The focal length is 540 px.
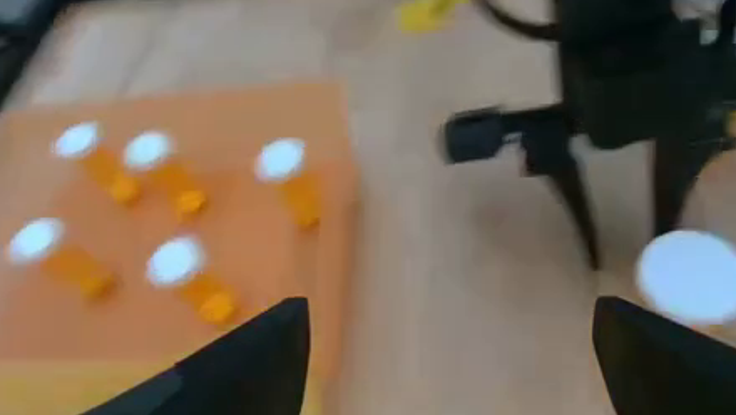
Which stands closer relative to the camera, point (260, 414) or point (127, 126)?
point (260, 414)

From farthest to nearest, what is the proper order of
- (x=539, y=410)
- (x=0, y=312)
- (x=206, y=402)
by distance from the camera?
(x=0, y=312) → (x=539, y=410) → (x=206, y=402)

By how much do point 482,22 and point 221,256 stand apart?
279 millimetres

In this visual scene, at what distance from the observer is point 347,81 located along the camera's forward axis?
17.30 inches

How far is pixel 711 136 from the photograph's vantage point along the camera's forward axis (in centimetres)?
24.4

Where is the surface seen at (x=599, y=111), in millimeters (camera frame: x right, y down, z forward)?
(99, -41, 225)

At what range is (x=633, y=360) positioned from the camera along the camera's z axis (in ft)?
0.286

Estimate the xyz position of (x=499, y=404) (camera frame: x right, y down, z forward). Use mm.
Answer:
(67, 101, 268)

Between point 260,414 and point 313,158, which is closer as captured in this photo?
point 260,414

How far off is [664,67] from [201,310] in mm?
275

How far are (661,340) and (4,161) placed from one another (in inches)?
17.44

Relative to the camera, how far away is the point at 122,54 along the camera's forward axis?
1.714 feet

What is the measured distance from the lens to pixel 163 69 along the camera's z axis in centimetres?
49.7

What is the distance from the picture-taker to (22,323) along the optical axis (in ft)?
1.190

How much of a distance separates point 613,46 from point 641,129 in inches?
1.50

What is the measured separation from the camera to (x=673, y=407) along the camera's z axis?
0.076 meters

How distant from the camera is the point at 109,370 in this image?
0.255m

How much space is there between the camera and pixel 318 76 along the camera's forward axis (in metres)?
0.449

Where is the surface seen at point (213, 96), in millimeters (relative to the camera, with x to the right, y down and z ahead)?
(-98, -71, 358)

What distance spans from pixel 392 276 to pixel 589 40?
0.169 m

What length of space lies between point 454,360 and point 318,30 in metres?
0.322

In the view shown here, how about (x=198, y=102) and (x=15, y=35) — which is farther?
(x=15, y=35)

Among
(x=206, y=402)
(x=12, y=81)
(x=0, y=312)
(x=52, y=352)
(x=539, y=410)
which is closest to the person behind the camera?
(x=206, y=402)
